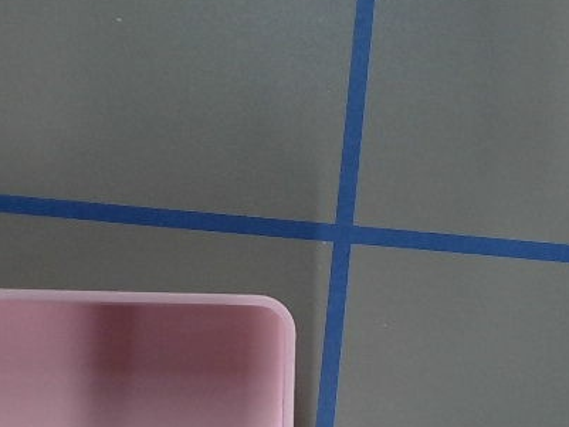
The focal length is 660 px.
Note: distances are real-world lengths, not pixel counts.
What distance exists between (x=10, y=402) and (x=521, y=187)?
31.1 centimetres

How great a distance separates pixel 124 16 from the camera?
38.9 cm

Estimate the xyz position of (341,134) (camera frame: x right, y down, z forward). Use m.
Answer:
(0.032, -0.045, 0.374)

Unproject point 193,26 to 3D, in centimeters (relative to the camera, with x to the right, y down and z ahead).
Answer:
(-5.1, -10.6, 38.6)

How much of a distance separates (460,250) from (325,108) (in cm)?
11.1

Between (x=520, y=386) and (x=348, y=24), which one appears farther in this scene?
(x=348, y=24)

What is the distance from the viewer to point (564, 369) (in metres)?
0.354

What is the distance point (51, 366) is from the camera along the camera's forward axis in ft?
1.231

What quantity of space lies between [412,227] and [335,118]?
2.98 inches

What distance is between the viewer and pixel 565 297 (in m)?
0.357

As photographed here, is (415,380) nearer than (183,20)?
Yes

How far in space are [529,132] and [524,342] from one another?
0.119m

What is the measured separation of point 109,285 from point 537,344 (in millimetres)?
243

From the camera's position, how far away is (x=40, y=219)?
1.263 ft

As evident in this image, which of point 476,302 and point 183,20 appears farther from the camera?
point 183,20

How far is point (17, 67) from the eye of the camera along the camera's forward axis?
39.3 centimetres

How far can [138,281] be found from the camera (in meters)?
0.377

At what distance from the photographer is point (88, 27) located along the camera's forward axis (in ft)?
1.282

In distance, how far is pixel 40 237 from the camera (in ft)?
1.260

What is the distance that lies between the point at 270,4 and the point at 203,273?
15.7cm

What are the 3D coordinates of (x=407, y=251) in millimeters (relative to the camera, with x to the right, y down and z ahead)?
(70, 22, 366)
